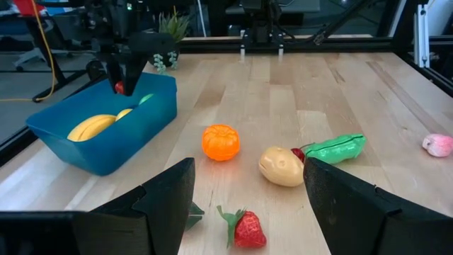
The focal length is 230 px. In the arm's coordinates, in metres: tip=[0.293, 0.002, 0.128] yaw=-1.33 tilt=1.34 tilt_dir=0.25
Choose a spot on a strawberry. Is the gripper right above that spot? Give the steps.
Strawberry: pixel (247, 228)
Spot straight below the gripper: below the picture
Error right in the picture ≈ 0.003 m
Error up in the picture ≈ 0.041 m
Picture right, in the arm's axes = (cos(yaw), sin(yaw)) = (cos(-1.33), sin(-1.33)) = (0.238, -0.971)
Picture up, in the arm's axes = (-sin(yaw), cos(yaw)) = (0.971, 0.238)
Move = error right * picture right + error up * picture up = 0.003 * (0.238, -0.971) + 0.041 * (0.971, 0.238) = (0.041, 0.007) m
New position = tip + move = (0.293, 0.002) + (0.041, 0.007) = (0.334, 0.009) m
Length of the move = sqrt(0.041^2 + 0.007^2) = 0.042 m
Lined up (within 0.02 m)? 0.042 >= 0.02, so no
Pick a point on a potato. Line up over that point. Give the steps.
Potato: pixel (281, 165)
Spot straight below the gripper: below the picture
Error right in the picture ≈ 0.045 m
Error up in the picture ≈ 0.112 m
Picture right, in the arm's axes = (cos(yaw), sin(yaw)) = (cos(-1.33), sin(-1.33)) = (0.238, -0.971)
Picture up, in the arm's axes = (-sin(yaw), cos(yaw)) = (0.971, 0.238)
Move = error right * picture right + error up * picture up = 0.045 * (0.238, -0.971) + 0.112 * (0.971, 0.238) = (0.119, -0.017) m
New position = tip + move = (0.293, 0.002) + (0.119, -0.017) = (0.412, -0.015) m
Length of the move = sqrt(0.119^2 + (-0.017)^2) = 0.120 m
Lined up before moving (within 0.02 m)? 0.120 >= 0.02, so no
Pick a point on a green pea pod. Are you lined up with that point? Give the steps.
Green pea pod: pixel (336, 148)
Spot straight below the gripper: below the picture
Error right in the picture ≈ 0.119 m
Error up in the picture ≈ 0.141 m
Picture right, in the arm's axes = (cos(yaw), sin(yaw)) = (cos(-1.33), sin(-1.33)) = (0.238, -0.971)
Picture up, in the arm's axes = (-sin(yaw), cos(yaw)) = (0.971, 0.238)
Move = error right * picture right + error up * picture up = 0.119 * (0.238, -0.971) + 0.141 * (0.971, 0.238) = (0.165, -0.082) m
New position = tip + move = (0.293, 0.002) + (0.165, -0.082) = (0.458, -0.080) m
Length of the move = sqrt(0.165^2 + (-0.082)^2) = 0.184 m
Lined up (within 0.02 m)? 0.184 >= 0.02, so no
